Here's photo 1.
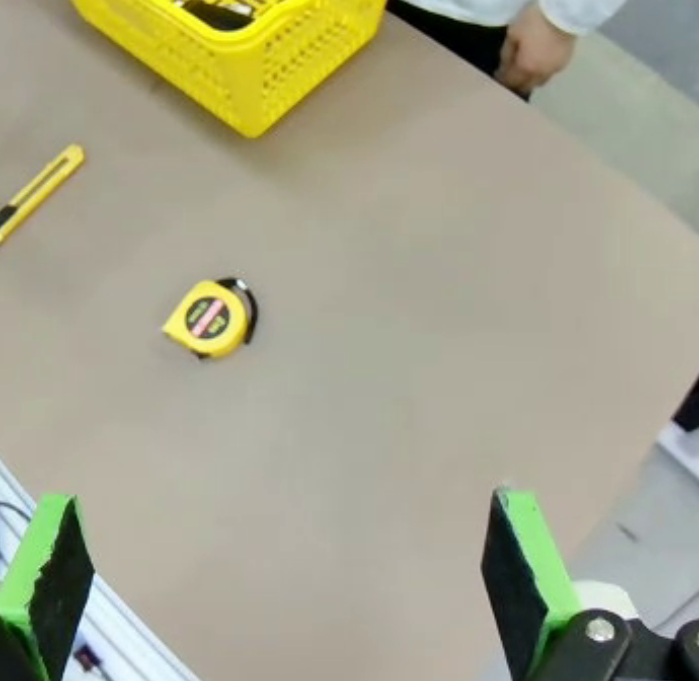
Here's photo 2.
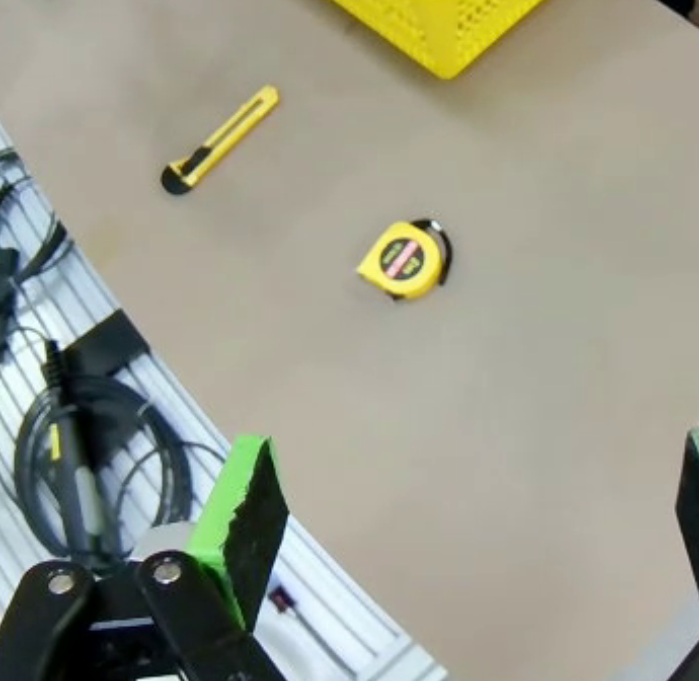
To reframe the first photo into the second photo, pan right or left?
left
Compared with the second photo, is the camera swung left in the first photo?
no
